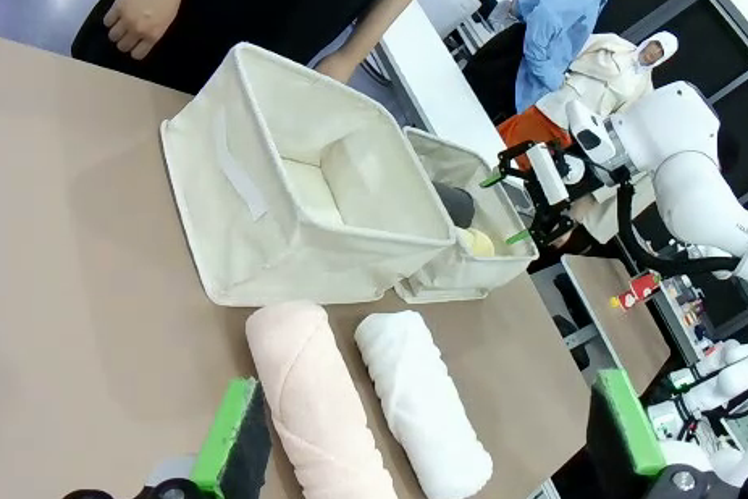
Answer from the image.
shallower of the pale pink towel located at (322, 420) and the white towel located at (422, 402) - the pale pink towel
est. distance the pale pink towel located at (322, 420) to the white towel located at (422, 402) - 152 millimetres
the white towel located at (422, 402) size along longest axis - 215 millimetres
